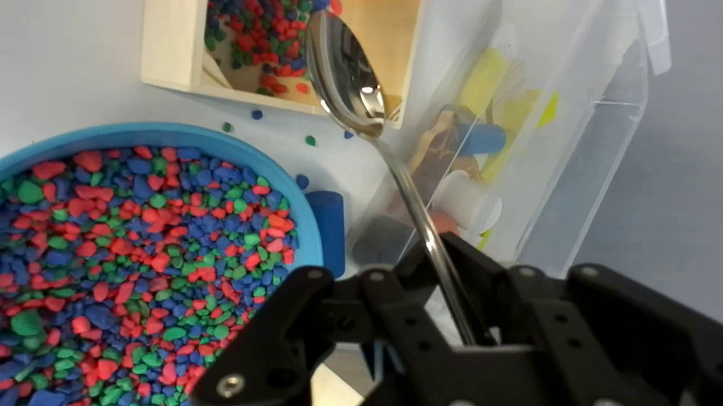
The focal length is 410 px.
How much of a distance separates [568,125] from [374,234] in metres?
0.346

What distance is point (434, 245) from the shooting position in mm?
147

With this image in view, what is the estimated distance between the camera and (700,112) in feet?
1.925

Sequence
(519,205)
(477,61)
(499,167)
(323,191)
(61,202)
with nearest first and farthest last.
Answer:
(61,202) → (323,191) → (499,167) → (477,61) → (519,205)

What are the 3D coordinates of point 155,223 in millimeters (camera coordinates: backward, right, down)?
(-189, -96, 8)

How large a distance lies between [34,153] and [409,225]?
0.776ft

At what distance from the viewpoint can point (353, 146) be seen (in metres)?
0.320

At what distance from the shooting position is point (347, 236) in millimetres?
339

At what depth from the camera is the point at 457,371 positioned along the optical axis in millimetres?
78

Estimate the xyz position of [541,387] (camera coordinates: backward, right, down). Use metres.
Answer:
(-0.083, 0.035, 0.036)

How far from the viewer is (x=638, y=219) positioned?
620mm

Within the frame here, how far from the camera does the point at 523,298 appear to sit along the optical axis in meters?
0.106

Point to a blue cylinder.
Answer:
(326, 232)

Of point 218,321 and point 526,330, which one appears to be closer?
point 526,330

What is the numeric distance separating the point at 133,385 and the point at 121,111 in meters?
0.137

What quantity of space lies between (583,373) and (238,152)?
0.158m

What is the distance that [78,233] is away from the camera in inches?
6.70

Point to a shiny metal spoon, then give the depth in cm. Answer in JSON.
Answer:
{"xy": [349, 73], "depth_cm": 20.6}

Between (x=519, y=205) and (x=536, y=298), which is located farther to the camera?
(x=519, y=205)
